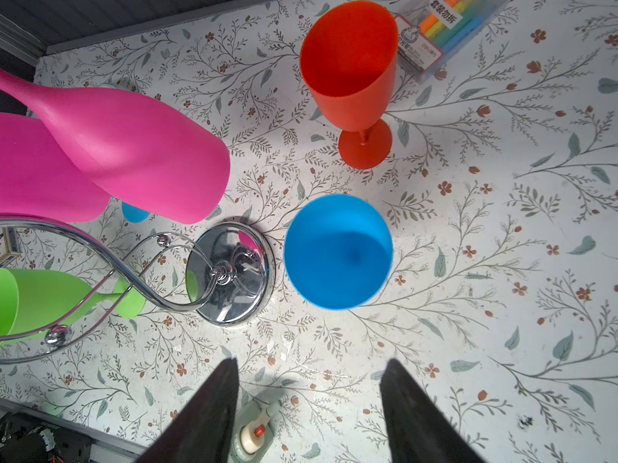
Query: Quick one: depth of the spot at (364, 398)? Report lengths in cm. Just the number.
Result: 33.0
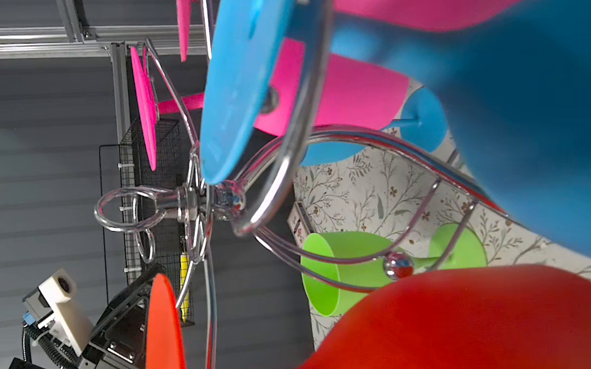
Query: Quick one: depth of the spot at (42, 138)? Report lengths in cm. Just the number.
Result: 69.5
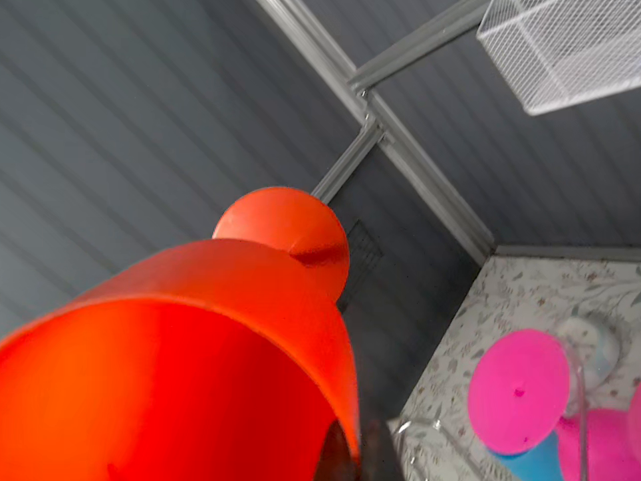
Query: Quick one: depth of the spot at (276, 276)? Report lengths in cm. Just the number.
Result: 10.6
